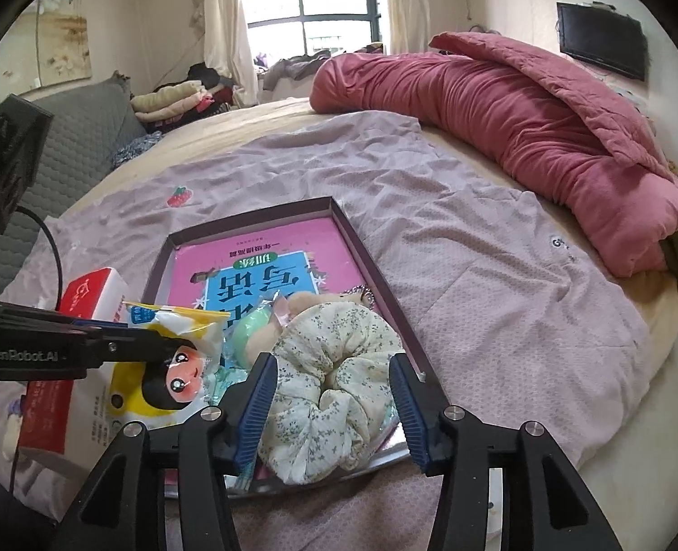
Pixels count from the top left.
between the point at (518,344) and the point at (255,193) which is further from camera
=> Looks like the point at (255,193).
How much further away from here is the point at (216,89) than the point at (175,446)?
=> The point at (216,89) sits 175.5cm further back.
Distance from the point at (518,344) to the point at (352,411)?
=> Close to 15.8cm.
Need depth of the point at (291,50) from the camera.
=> That's 250.4cm.
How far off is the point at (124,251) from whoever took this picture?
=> The point at (124,251) sits about 36.5cm away.
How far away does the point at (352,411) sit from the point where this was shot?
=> That's 12.2cm.
